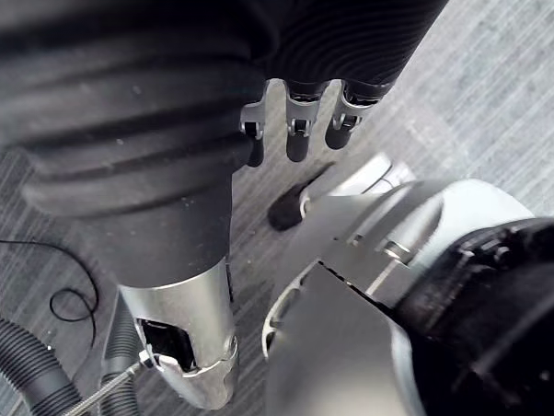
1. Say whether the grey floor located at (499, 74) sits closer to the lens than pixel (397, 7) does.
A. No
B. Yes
A
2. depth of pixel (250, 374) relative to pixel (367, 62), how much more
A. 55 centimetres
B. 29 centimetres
A
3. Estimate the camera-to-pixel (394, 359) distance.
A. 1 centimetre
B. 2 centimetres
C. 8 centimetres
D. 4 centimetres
C
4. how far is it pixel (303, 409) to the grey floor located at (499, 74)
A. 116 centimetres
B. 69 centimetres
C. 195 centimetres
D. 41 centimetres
B
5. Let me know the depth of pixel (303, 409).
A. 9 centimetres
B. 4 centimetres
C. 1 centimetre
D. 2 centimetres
A
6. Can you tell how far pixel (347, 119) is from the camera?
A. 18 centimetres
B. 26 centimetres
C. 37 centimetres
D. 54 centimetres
A
